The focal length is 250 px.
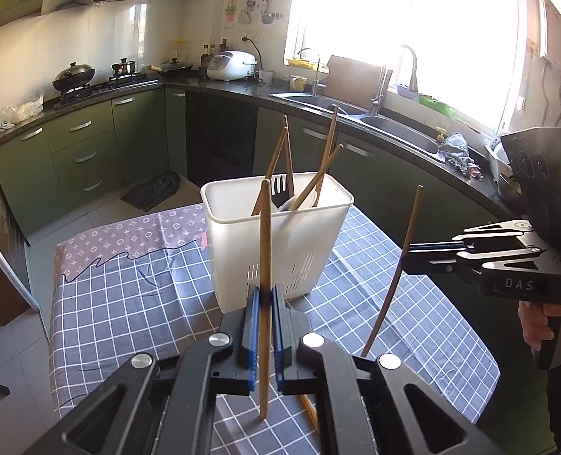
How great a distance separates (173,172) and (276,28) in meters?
1.37

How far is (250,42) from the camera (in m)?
1.42

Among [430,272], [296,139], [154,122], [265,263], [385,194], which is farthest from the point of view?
[154,122]

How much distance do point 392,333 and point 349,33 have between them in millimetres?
1577

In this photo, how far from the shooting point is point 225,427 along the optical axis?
7.27 inches

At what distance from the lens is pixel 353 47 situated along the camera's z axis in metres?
1.15

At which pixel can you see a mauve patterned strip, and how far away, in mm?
[138,234], 371 mm

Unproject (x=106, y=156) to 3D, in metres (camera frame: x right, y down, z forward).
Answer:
(-1.142, -0.481, 1.294)

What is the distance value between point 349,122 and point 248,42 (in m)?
1.23

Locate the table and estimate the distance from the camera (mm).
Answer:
(126, 302), 272 mm

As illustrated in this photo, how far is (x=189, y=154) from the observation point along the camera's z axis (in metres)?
1.53

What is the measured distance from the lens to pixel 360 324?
307 millimetres

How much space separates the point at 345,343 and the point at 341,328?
2.3cm

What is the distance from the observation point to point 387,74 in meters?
1.00

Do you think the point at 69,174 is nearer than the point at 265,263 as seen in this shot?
No

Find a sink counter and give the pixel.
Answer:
(386, 126)

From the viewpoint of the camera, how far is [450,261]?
14.5cm

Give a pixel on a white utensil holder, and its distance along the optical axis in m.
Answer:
[278, 246], 0.233 m

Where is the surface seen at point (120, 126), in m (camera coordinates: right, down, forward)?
(-1.031, -0.673, 1.265)

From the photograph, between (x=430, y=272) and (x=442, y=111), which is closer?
(x=430, y=272)

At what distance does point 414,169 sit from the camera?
727 millimetres
